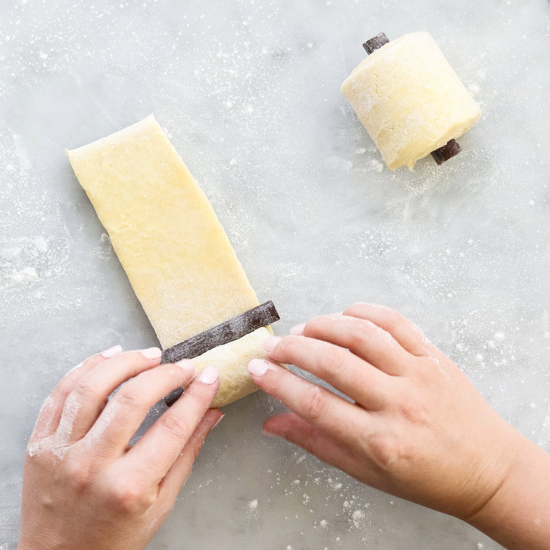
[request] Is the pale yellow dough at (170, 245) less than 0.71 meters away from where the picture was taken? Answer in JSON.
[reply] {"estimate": true}
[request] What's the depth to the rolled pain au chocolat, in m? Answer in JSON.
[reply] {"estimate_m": 0.400}
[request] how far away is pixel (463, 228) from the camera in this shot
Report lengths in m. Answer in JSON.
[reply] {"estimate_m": 0.437}
